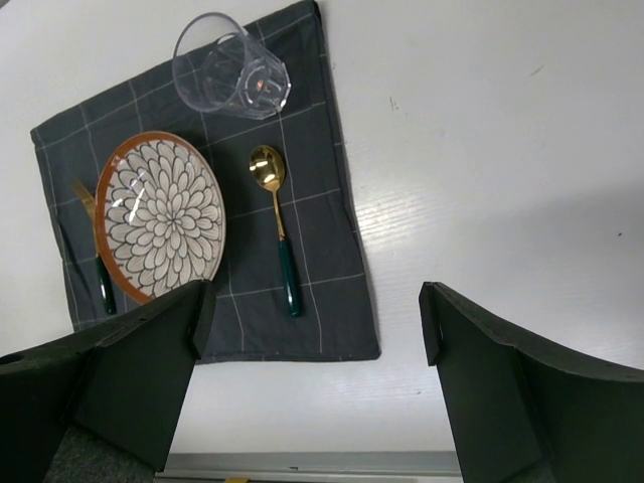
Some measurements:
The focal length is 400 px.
The depth at the spot at pixel 113,216 is 49.9 centimeters.
Relative to the camera, the spot at pixel 540,256 sits at a depth of 33.1 centimeters.
The 3D distance between the spot at pixel 355,148 and the spot at pixel 562,177 comes to 18.3 centimeters.
In the depth comparison of the spot at pixel 575,124 and the spot at pixel 355,148, the closer one is the spot at pixel 575,124.
The camera sees the spot at pixel 26,310 at a depth of 63.7 centimeters.
In camera coordinates, the spot at pixel 562,177 has a depth of 31.9 centimeters.
